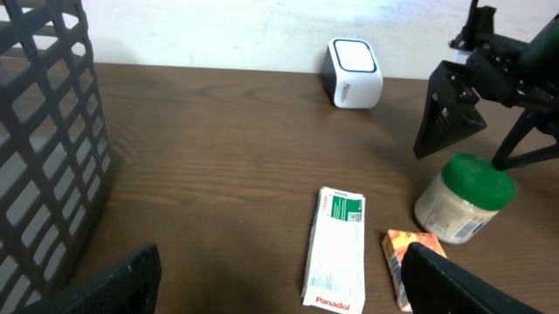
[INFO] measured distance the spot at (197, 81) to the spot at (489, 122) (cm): 57
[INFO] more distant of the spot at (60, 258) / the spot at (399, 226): spot at (399, 226)
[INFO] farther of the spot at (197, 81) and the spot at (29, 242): spot at (197, 81)
